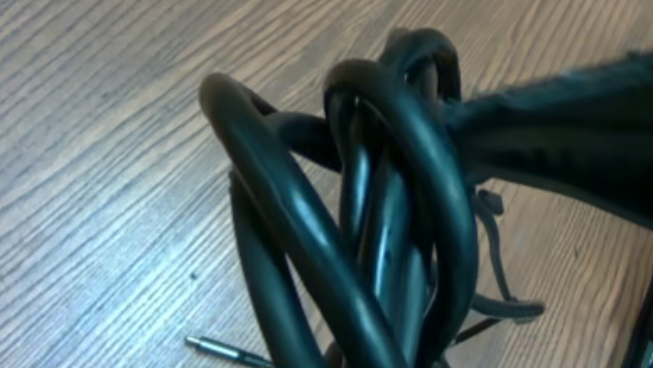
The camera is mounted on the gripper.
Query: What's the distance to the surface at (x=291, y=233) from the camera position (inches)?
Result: 2.8 inches.
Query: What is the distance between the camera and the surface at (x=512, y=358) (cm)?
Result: 34.7 centimetres.
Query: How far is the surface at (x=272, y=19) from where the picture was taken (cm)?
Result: 40.0 centimetres.
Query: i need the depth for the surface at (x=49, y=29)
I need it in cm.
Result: 35.5 centimetres.
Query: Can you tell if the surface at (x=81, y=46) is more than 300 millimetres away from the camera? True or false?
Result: True.
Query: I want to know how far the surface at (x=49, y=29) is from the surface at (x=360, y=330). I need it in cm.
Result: 35.2 centimetres.
